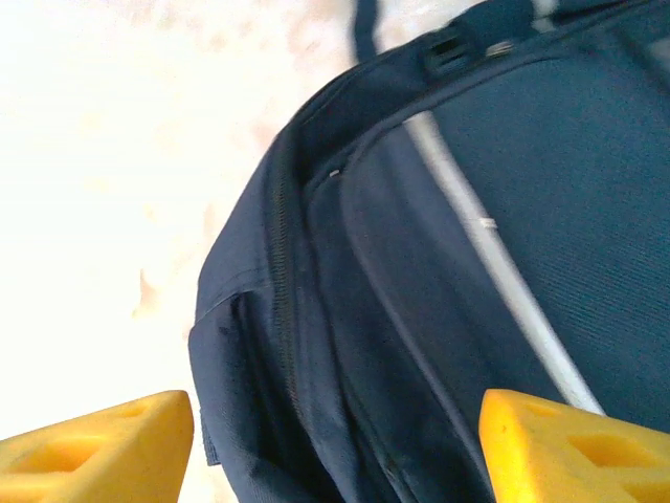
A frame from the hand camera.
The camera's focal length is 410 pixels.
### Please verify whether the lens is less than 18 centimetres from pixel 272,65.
No.

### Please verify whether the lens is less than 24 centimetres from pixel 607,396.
Yes.

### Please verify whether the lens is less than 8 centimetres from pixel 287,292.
No.

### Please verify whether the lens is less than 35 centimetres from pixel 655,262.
Yes.

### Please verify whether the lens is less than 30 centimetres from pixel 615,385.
Yes.

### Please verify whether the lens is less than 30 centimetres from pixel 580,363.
Yes.

